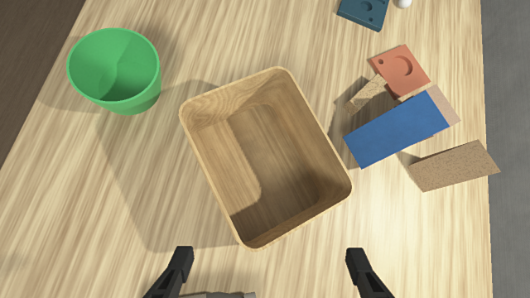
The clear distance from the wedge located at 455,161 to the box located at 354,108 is 11.2 centimetres.
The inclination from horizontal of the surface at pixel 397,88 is 1°.
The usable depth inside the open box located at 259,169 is 9.7 centimetres.
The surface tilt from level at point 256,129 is 0°.
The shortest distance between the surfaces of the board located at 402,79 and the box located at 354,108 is 1.3 centimetres.
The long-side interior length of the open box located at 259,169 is 16.2 centimetres.
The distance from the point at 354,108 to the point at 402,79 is 11.5 centimetres.
